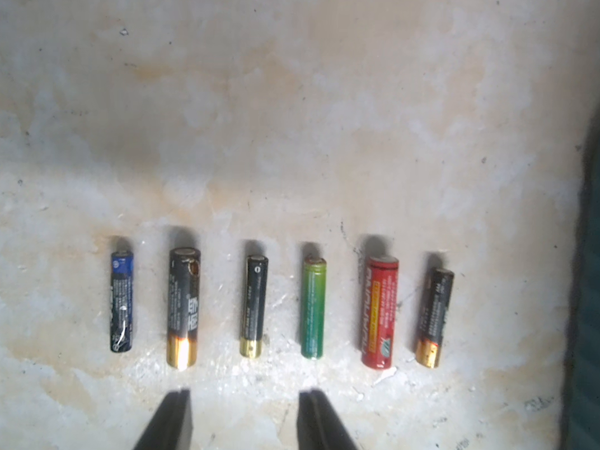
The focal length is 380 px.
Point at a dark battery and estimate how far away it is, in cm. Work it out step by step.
Position in the image: (120, 258)
Opposite edges: (121, 352), (122, 251)
Size in pixels = sqrt((122 - 121)^2 + (352 - 251)^2) = 101 px
Physical size: about 4.3 cm
Depth = focal length * physical size / size in pixels = 380 * 4.3 / 101 = 16.2 cm
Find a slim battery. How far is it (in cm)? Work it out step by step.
Position in the image: (254, 263)
Opposite edges: (249, 357), (258, 254)
Size in pixels = sqrt((258 - 249)^2 + (357 - 254)^2) = 103 px
Physical size: about 4.5 cm
Depth = focal length * physical size / size in pixels = 380 * 4.5 / 103 = 16.6 cm
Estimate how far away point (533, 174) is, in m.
0.17
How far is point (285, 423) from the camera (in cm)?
18.4
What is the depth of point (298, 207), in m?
0.17
